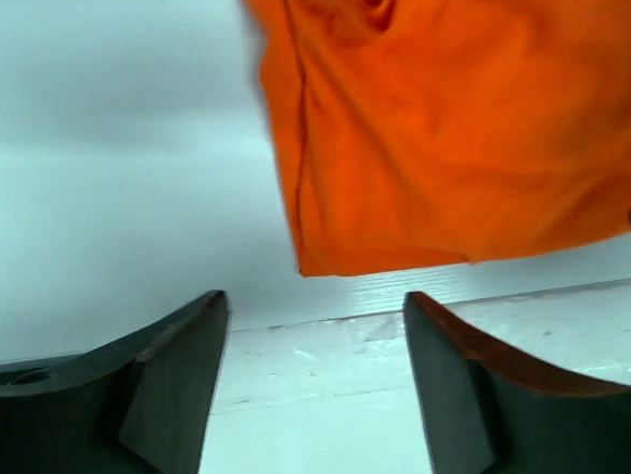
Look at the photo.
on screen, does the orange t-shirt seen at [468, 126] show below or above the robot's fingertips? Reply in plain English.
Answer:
In the frame, the orange t-shirt seen at [468, 126] is above the robot's fingertips.
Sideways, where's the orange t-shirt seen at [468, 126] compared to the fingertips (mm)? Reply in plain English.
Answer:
The lateral move that lines the hand up with the orange t-shirt seen at [468, 126] is 71 mm to the right.
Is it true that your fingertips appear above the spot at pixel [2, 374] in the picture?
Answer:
Yes.
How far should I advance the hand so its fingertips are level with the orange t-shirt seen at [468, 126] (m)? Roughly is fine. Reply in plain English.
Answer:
The gripper's remaining advance to be level with the orange t-shirt seen at [468, 126] is 0.09 m.
